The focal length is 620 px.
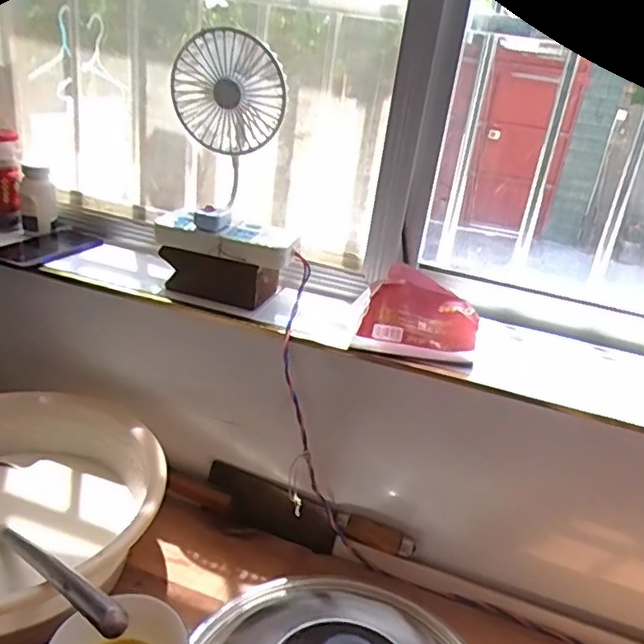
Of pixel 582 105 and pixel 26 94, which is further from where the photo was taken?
pixel 26 94

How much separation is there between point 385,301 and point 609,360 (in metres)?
0.316

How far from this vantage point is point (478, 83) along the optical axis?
89.1 centimetres

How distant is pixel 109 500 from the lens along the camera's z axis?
0.801 meters

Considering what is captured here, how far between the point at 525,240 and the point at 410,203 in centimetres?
23.1

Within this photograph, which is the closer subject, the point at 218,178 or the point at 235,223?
the point at 235,223

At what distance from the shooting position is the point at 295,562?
831 mm

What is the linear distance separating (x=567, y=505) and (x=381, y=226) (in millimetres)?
482

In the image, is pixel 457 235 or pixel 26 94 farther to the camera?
pixel 26 94

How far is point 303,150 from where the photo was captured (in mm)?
857

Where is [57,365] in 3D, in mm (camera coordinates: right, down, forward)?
(-500, 82, 1164)

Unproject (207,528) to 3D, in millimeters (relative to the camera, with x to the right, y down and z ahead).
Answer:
(-161, 289, 862)

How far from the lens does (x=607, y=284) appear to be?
3.012 feet

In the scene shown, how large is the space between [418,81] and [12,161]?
0.661m

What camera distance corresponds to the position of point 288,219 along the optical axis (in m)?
0.901

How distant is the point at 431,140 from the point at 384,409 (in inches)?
14.02

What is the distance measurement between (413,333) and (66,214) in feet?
2.067

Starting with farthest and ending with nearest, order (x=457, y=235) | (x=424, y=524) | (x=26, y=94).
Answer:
(x=26, y=94) → (x=457, y=235) → (x=424, y=524)

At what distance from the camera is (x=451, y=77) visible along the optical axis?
75.8 cm

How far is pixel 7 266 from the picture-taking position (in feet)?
2.916

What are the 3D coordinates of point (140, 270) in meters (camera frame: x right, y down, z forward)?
(-0.264, -0.075, 0.895)

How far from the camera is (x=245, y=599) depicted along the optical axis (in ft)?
2.388

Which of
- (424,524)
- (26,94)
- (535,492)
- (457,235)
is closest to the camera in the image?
(424,524)
